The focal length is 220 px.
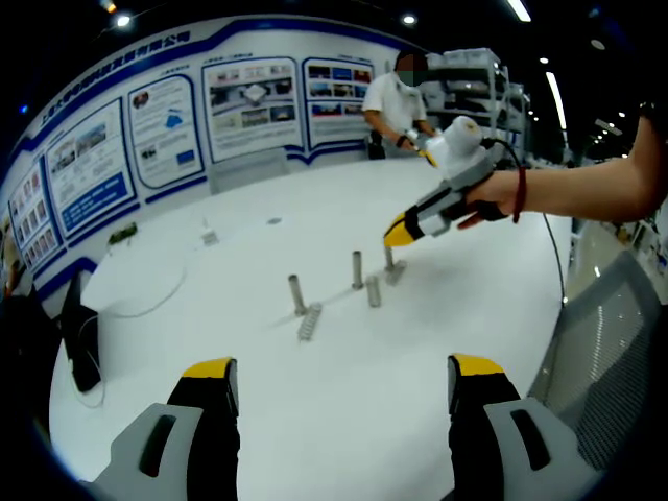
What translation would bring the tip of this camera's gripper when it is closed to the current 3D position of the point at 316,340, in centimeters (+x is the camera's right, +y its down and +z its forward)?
(-2.9, 4.0, 12.8)

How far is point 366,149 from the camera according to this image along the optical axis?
2593 mm

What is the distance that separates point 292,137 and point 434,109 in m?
1.646

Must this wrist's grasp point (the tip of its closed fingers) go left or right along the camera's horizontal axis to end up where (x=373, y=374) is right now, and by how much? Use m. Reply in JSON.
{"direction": "right", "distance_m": 0.032}

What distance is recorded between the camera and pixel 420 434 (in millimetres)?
138

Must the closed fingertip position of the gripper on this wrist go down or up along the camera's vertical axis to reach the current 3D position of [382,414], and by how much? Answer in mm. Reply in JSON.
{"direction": "down", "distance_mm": 87}

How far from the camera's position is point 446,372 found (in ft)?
0.619

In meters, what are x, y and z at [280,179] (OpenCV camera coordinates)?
(-0.292, -0.385, 1.041)

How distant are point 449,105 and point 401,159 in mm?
1287

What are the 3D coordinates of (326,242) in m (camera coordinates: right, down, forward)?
(-0.024, -0.026, 0.436)

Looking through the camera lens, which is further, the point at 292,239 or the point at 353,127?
the point at 353,127

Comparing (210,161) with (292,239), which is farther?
(210,161)

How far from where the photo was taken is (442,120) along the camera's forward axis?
2.718 m

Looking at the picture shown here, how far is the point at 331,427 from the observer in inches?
6.09

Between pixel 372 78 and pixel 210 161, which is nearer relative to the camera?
pixel 210 161

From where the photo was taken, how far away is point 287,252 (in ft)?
1.364

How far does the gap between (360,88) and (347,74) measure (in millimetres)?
251

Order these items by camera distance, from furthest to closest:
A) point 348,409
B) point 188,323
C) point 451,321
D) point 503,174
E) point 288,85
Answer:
point 288,85
point 188,323
point 451,321
point 503,174
point 348,409

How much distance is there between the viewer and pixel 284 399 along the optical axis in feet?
0.593

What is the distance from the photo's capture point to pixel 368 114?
1229 mm

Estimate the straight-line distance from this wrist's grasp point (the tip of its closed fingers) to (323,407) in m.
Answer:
0.103

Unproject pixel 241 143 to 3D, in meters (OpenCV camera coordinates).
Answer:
(-0.937, -1.087, 1.802)

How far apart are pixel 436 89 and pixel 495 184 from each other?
302.9 centimetres

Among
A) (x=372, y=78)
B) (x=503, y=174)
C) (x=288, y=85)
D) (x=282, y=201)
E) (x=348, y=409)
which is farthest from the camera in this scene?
(x=372, y=78)

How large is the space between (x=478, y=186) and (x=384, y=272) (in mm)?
193

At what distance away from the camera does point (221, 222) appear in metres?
0.586

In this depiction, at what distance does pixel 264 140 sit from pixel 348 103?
108.1 cm
